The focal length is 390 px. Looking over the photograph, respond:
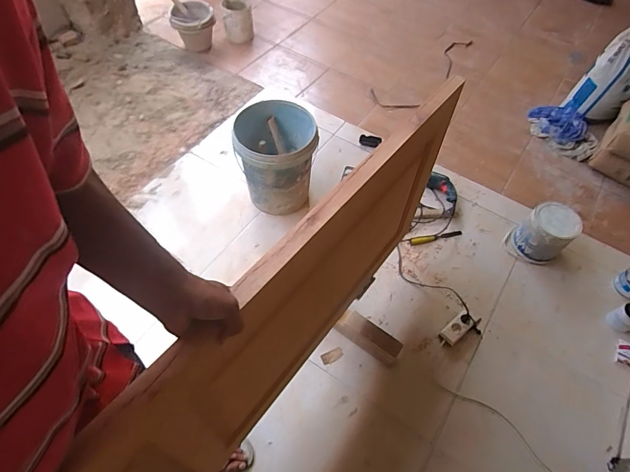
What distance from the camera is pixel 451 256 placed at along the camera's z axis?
1.569 m

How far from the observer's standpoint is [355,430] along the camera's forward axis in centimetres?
118.2

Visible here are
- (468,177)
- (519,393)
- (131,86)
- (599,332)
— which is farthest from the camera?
(131,86)

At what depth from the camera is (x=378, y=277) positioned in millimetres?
1505

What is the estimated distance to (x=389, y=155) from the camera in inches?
29.24

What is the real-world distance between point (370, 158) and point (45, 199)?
22.96 inches

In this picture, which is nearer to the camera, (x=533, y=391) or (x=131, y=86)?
(x=533, y=391)

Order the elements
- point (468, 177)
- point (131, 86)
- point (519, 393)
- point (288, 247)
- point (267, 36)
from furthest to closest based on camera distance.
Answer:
1. point (267, 36)
2. point (131, 86)
3. point (468, 177)
4. point (519, 393)
5. point (288, 247)

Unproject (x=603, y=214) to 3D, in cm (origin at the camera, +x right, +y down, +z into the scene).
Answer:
(132.4, -10.0, 176.2)

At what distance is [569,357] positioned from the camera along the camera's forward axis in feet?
4.499

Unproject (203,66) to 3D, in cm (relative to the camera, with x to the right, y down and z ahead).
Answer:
(-65.4, -99.5, 228.7)

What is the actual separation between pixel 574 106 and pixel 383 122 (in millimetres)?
1028

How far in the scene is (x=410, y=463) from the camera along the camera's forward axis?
3.667ft

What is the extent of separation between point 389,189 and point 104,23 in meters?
2.253

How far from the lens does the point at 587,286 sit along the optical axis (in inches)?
59.53

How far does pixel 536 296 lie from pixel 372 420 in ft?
2.720

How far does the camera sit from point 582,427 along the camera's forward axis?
123.7cm

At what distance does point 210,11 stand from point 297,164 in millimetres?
1521

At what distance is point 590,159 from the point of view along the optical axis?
6.234 feet

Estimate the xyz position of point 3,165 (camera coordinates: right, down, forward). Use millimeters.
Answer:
(-157, -36, 197)

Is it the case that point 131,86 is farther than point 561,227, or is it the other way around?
point 131,86

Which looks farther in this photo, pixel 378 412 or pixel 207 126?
pixel 207 126

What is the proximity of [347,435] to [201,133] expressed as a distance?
1504 mm
